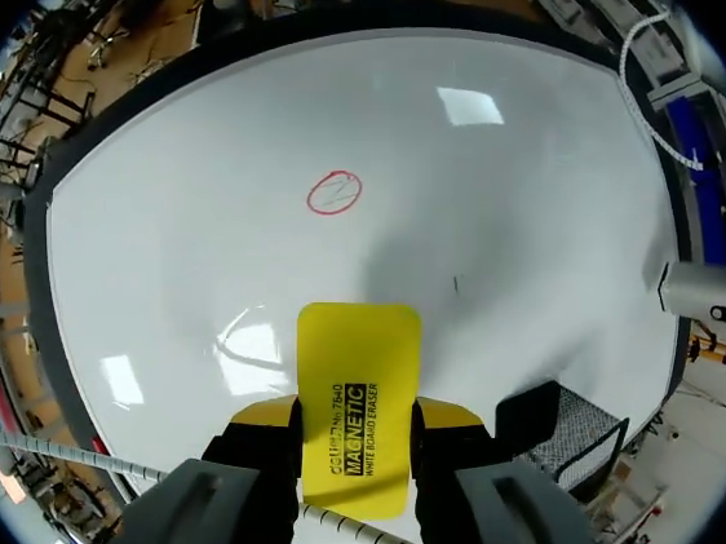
Estimate how far from the lens the spot at pixel (554, 155) is. Report lengths in centimetres. Answer in JSON.

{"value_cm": 18.8}

ok so the spot at pixel (373, 213) and the spot at pixel (354, 410), which one is further away from the camera in this shot
Answer in JSON.

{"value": "spot at pixel (373, 213)"}

How far do you reckon the spot at pixel (373, 213) is from the yellow eraser @ (359, 354), in centimetres? Answer in JSON.

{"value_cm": 11.4}

Is distance camera to the spot at pixel (395, 97) smaller than 10 centimetres? Answer in JSON.

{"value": false}

How far is the spot at pixel (301, 115) from the spot at pixel (432, 98), in centimetres? Answer in JSON.

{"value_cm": 10.4}

Estimate the extra distance from the camera to the spot at pixel (432, 98) compared with the yellow eraser @ (359, 354). Report lengths in centimetres. Answer in JSON.

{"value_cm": 8.8}

From where this photo was taken, how far away is the spot at pixel (301, 115), in centimetres? Answer in JSON.

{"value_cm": 18.0}

